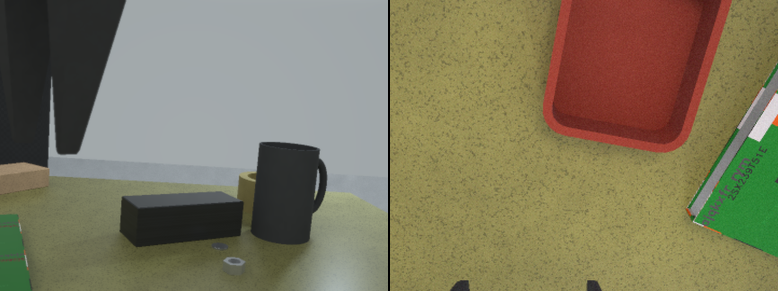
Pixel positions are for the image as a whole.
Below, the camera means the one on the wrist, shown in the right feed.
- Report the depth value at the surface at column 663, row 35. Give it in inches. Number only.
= 9.3
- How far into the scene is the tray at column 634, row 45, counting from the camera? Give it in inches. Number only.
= 9.3
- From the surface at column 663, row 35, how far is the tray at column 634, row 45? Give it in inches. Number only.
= 0.6
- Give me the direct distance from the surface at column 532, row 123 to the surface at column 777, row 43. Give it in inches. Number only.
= 5.6
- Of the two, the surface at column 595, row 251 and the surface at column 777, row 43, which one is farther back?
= surface at column 595, row 251
